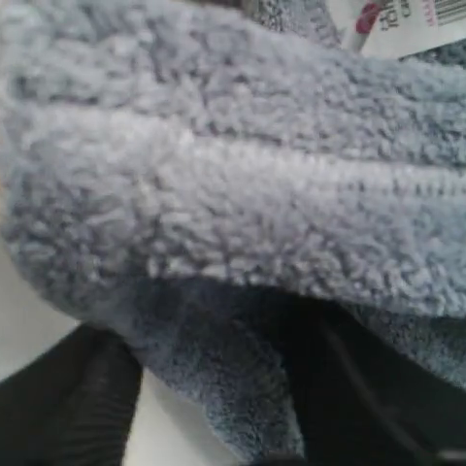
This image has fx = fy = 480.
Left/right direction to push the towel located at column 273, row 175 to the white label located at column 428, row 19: right.
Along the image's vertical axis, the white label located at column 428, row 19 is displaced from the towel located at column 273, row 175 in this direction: up.
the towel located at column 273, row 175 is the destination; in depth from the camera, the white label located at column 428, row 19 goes closer
